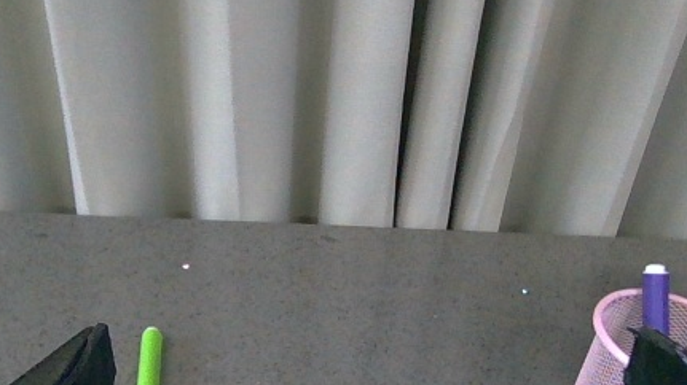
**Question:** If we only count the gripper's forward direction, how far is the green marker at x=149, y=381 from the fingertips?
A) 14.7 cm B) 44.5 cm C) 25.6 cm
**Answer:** C

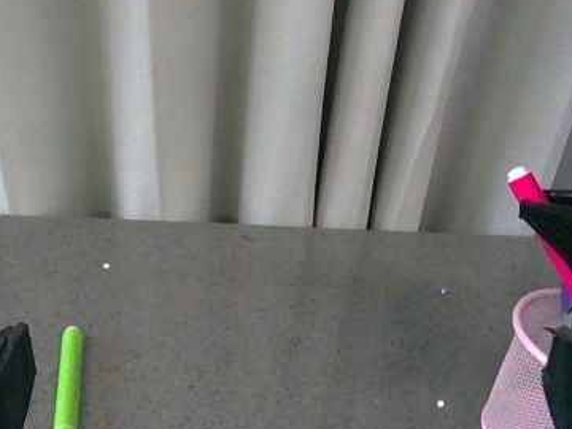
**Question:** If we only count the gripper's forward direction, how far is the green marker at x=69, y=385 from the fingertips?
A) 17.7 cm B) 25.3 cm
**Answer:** B

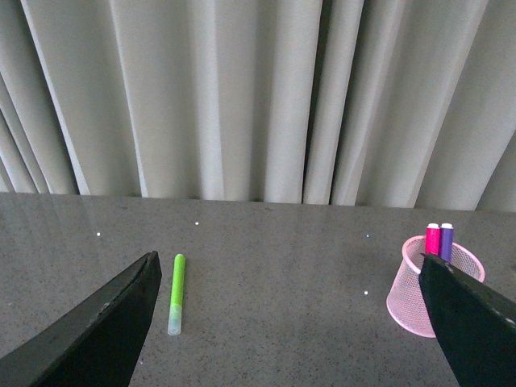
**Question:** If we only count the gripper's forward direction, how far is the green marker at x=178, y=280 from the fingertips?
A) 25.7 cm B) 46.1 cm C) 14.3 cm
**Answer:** A

